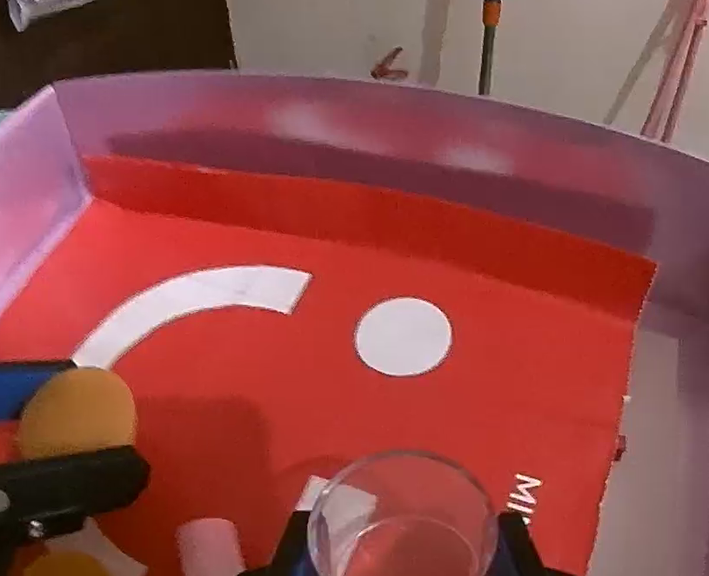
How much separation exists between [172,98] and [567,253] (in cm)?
16.5

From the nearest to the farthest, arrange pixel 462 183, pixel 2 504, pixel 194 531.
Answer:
1. pixel 2 504
2. pixel 194 531
3. pixel 462 183

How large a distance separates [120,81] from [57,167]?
6.2 cm

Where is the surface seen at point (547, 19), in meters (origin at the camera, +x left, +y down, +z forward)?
(-0.367, -0.565, 0.939)

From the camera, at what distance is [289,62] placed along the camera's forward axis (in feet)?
4.235

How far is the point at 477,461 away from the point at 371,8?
3.863ft

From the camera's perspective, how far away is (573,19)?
91.4 centimetres

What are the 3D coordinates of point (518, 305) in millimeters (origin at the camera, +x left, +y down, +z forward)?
(-56, 5, 179)

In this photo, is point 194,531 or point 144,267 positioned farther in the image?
point 144,267

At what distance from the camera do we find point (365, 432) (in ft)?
0.514

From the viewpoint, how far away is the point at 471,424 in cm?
15.3

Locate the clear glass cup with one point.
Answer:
(403, 554)

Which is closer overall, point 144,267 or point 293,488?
point 293,488

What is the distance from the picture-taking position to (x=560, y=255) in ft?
0.558

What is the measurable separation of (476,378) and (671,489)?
0.073 metres

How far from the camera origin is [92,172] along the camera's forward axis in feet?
0.785

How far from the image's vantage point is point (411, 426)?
0.511ft

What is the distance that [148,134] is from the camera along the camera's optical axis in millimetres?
221
